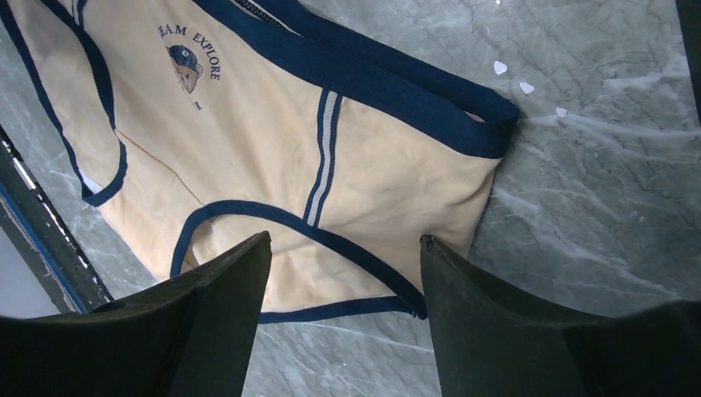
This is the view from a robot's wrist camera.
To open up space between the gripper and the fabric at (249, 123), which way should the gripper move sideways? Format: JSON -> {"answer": "right"}
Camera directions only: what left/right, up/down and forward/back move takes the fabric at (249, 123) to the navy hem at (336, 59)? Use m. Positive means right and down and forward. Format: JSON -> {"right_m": 0.044, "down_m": -0.017, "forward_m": -0.036}
